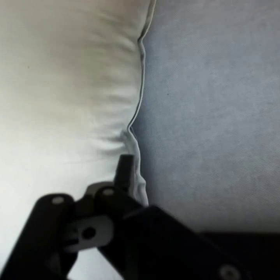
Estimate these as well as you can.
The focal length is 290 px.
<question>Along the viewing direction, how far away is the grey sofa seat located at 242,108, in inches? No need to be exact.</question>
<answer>About 12 inches</answer>
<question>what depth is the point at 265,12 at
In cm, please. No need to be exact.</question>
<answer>About 28 centimeters</answer>
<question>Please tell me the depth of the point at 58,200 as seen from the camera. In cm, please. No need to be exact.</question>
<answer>About 11 centimeters</answer>
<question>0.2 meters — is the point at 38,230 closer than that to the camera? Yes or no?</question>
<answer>Yes</answer>
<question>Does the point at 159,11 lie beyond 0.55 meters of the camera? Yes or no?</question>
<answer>No</answer>
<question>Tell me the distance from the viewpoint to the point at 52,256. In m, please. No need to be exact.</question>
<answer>About 0.08 meters</answer>
